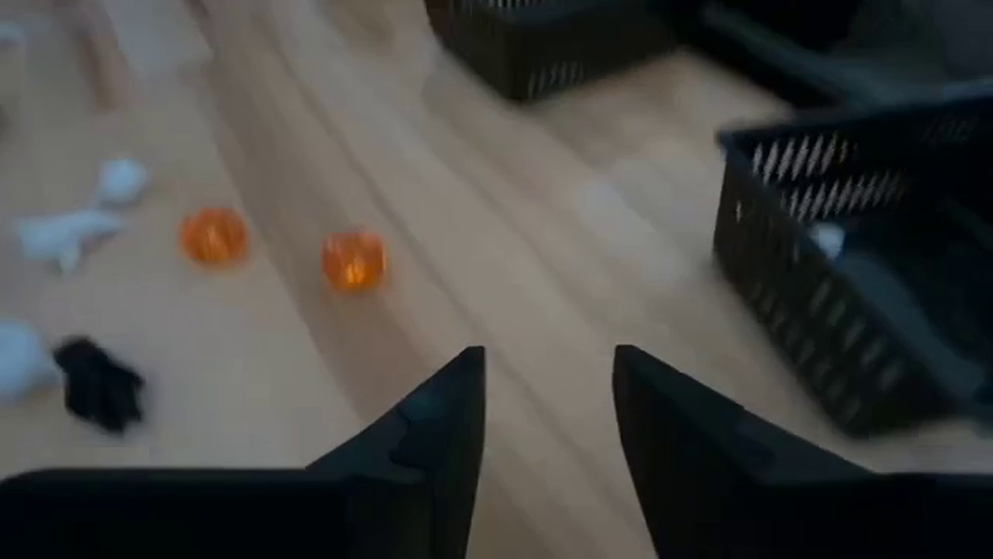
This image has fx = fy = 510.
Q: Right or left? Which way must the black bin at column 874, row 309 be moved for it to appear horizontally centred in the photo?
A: left
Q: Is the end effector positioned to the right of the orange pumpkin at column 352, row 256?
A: Yes
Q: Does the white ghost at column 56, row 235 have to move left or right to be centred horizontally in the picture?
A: right
